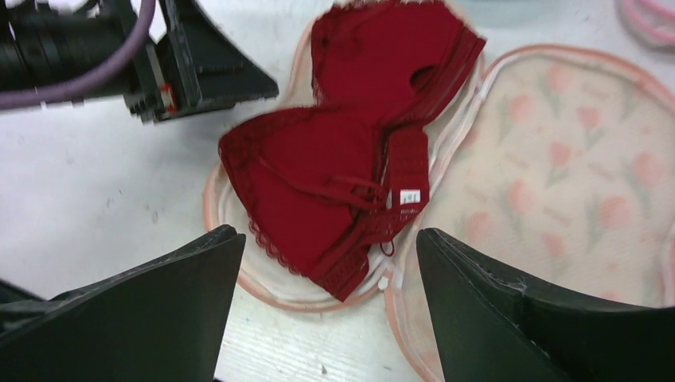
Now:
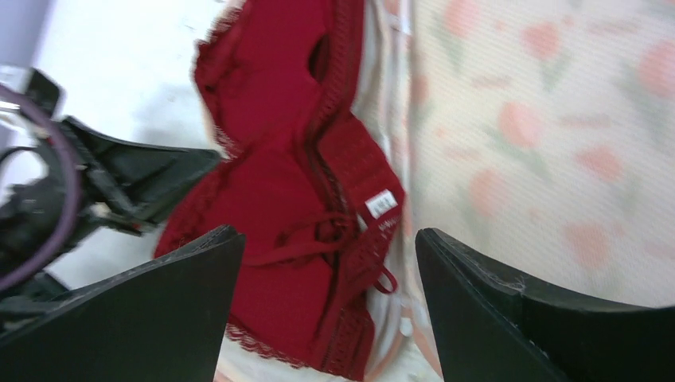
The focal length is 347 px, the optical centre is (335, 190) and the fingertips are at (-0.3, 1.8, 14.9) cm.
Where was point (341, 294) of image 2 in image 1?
[352, 240]
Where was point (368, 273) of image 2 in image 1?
[378, 235]
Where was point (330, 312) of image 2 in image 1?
[338, 248]
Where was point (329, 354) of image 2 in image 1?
[326, 275]
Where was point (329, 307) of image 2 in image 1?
[339, 245]
